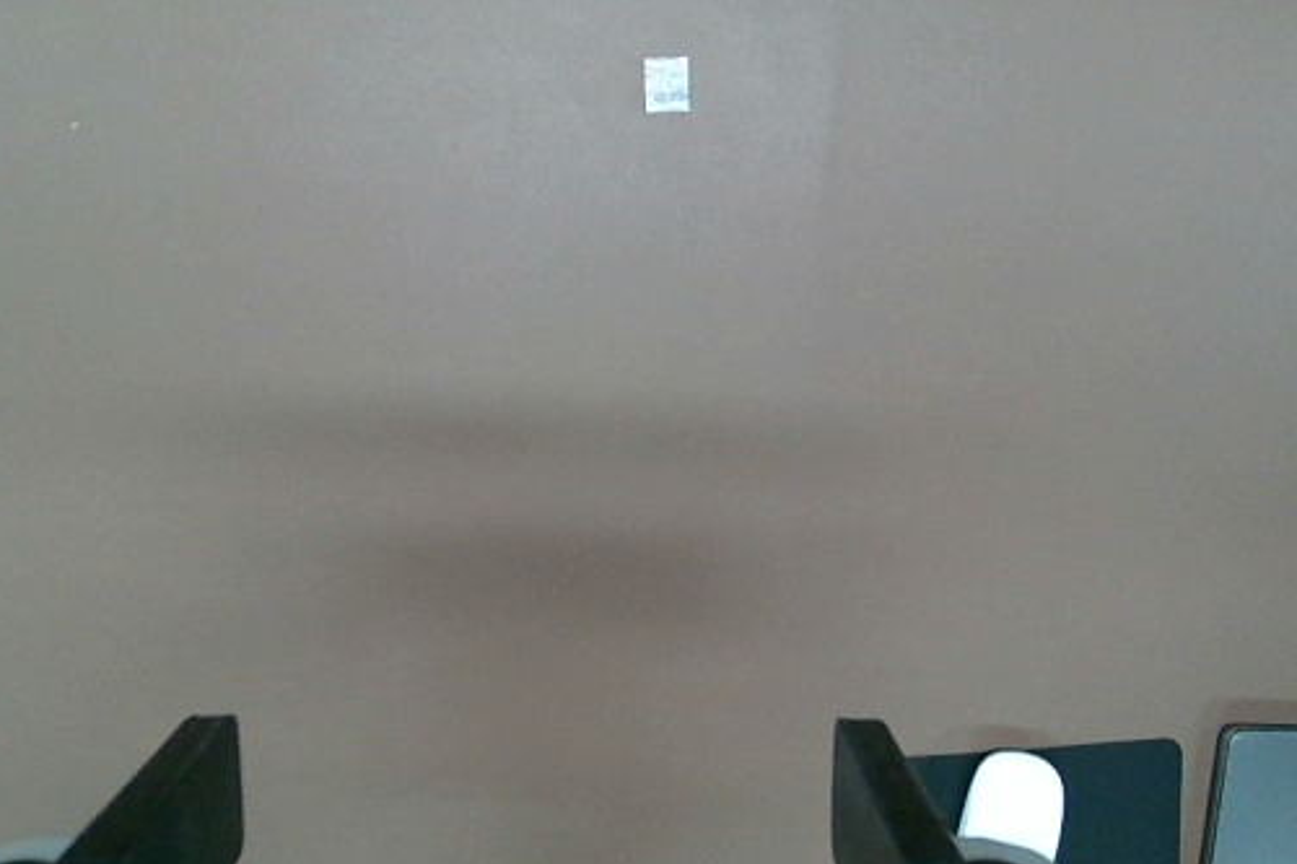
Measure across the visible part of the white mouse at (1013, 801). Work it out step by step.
Physical size ≈ 6.0 cm
Edge pixels: (967, 789), (1062, 814)
Size in pixels = √((1062 − 967)² + (814 − 789)²) = 98 px
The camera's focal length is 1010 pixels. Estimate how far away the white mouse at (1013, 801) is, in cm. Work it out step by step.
Depth = focal length × physical size / size in pixels = 1010 × 6.0 / 98 = 61.8 cm
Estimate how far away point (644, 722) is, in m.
0.60
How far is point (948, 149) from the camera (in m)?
0.56
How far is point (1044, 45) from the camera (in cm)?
55.2
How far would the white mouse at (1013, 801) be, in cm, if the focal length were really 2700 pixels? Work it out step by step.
Depth = focal length × physical size / size in pixels = 2700 × 6.0 / 98 = 165.3 cm
